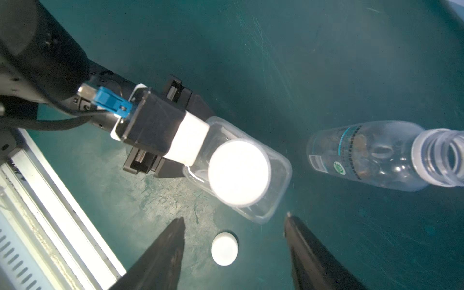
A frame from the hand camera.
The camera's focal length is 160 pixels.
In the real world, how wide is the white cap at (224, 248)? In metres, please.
0.040

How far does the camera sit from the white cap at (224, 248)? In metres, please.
0.243

